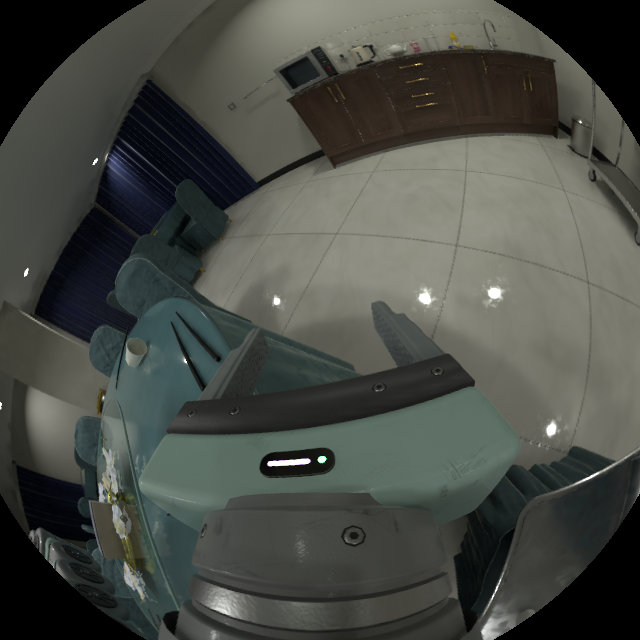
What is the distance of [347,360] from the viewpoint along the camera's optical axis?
1020 mm

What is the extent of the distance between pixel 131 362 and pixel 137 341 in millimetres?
66

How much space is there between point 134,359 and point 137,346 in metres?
0.057

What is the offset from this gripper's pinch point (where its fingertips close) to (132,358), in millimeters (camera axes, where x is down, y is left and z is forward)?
(100, 517, 259)

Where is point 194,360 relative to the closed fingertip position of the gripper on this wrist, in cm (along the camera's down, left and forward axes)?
(6.0, 20.5, 13.0)

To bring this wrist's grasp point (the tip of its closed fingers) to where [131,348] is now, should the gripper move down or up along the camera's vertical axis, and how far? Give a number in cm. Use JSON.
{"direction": "down", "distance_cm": 7.8}

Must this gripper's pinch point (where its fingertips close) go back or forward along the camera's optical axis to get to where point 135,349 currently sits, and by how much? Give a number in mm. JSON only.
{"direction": "forward", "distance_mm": 303}

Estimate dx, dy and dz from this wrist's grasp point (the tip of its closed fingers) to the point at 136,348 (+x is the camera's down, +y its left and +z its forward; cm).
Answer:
(7.8, 54.6, 30.4)

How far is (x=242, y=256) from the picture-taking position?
2.000 m

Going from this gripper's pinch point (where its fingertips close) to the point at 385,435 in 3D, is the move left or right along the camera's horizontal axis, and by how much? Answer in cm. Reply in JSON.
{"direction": "right", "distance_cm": 1.8}

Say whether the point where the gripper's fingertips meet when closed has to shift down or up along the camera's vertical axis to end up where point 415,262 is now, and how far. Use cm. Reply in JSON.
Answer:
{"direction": "up", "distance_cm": 30.6}

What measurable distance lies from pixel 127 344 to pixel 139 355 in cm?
6.2

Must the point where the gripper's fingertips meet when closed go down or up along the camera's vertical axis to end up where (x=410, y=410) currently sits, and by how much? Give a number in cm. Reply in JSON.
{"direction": "down", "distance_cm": 1.8}

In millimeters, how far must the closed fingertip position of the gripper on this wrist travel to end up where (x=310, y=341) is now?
995

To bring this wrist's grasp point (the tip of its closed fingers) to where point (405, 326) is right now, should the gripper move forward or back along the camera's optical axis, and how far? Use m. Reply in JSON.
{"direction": "back", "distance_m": 0.064}

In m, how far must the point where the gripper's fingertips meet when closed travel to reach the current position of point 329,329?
0.961

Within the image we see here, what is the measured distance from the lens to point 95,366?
39.86 inches

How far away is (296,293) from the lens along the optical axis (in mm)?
1381

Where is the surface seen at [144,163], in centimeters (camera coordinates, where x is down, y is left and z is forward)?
(-250.6, 281.0, 205.2)

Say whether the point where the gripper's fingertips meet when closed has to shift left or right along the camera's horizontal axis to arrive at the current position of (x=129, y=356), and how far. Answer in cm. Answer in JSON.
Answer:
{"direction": "left", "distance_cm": 52.5}
